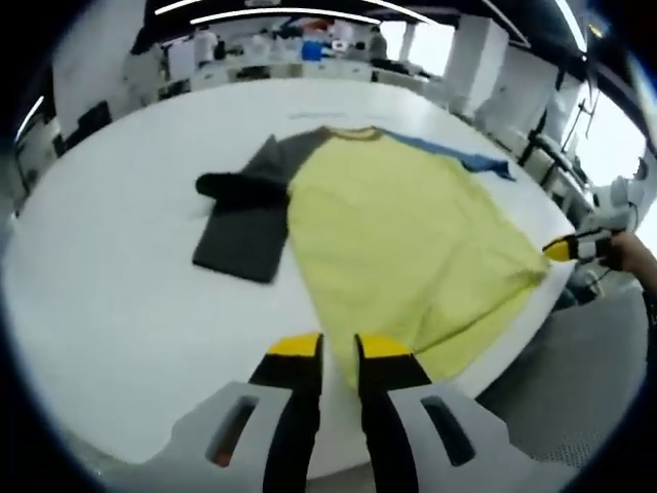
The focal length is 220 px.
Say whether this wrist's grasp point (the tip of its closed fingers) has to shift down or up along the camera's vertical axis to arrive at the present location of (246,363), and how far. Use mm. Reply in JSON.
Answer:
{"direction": "down", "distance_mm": 40}

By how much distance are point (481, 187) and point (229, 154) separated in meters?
0.456

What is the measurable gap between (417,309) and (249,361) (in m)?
0.147

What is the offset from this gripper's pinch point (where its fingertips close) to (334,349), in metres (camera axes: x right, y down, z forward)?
(0.001, 0.032, 0.028)

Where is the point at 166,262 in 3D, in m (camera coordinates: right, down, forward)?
(-0.174, 0.021, 0.173)

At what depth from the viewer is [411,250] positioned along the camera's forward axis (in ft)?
0.731

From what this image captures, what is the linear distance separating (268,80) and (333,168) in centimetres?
82.1

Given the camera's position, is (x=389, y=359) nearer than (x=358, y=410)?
Yes

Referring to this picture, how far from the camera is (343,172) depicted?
0.295m

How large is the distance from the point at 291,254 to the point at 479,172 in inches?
17.80

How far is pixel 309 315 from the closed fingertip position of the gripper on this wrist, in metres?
0.048

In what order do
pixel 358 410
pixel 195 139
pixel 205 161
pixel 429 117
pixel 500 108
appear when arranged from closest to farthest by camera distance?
pixel 358 410, pixel 205 161, pixel 195 139, pixel 429 117, pixel 500 108

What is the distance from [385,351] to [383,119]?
55.7 centimetres

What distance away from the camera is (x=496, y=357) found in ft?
0.496

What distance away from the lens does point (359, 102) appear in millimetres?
588

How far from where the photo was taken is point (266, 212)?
230 millimetres

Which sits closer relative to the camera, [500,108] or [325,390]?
[325,390]

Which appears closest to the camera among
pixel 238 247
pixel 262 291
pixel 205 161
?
pixel 262 291

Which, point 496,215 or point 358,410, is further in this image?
point 496,215

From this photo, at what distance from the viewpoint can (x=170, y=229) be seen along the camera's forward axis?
7.85 inches

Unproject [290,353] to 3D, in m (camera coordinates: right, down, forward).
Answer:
(-0.019, 0.047, 0.082)

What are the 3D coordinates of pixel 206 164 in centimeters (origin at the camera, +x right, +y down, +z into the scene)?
(-20.3, -12.0, 28.4)

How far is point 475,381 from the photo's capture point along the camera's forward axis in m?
0.137

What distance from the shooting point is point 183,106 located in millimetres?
513

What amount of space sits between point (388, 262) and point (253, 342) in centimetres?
14.3

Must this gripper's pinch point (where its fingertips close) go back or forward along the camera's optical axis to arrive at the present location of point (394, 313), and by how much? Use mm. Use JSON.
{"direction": "forward", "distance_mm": 51}

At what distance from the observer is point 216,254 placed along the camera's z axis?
187 millimetres
